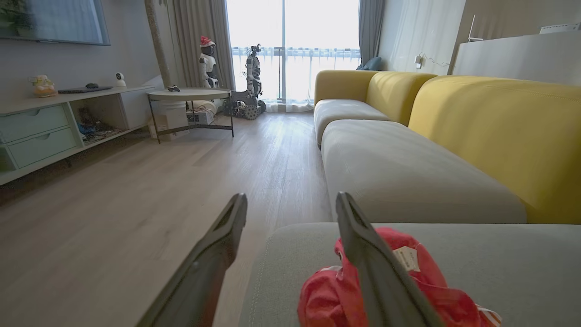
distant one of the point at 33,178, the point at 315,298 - the point at 33,178
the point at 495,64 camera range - 1.25 metres
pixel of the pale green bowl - not in this picture
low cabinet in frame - yes
